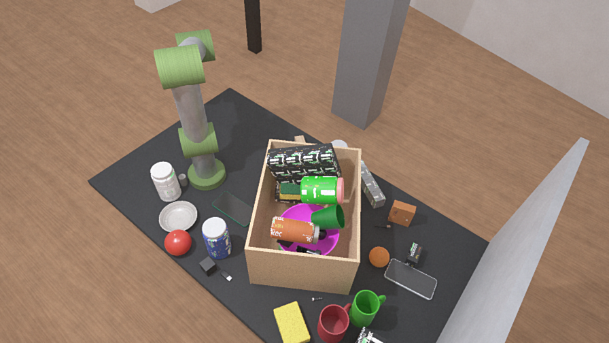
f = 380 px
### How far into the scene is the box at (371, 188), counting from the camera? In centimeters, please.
About 134 cm

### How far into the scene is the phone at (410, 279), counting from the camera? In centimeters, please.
About 117 cm

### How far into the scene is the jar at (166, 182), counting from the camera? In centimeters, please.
About 123 cm

